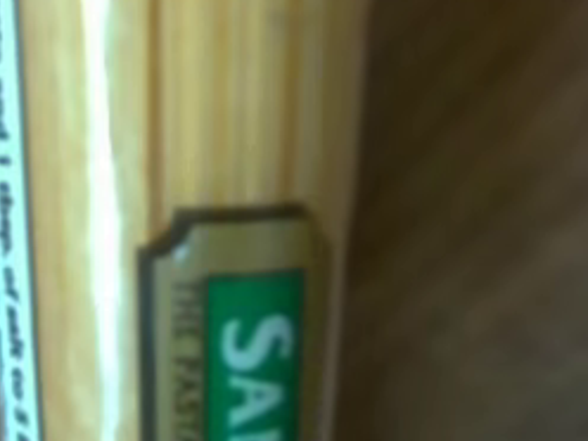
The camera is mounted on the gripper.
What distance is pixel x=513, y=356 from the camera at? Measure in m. 0.172 m
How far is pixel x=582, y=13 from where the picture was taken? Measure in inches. 6.4 in
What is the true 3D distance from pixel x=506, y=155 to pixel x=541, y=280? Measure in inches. 1.1 in
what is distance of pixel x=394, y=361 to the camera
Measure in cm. 18.2 cm
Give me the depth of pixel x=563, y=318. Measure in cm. 16.7 cm
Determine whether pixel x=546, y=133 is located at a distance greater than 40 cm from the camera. No
